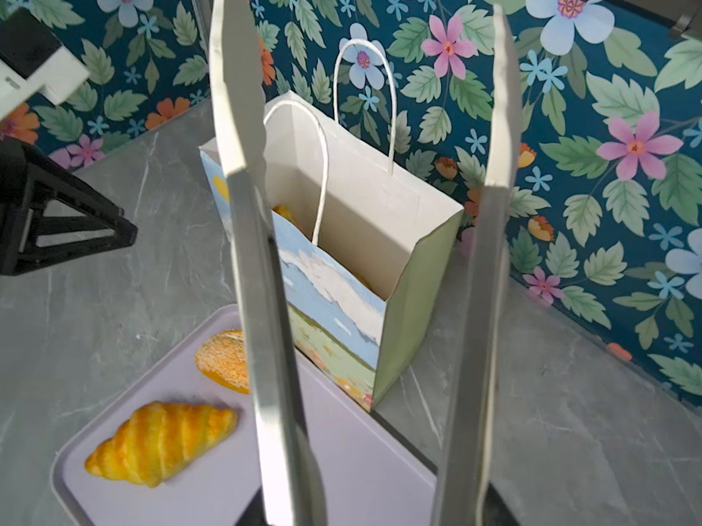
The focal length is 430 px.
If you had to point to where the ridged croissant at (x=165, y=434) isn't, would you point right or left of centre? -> right
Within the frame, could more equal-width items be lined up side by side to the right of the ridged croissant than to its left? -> yes
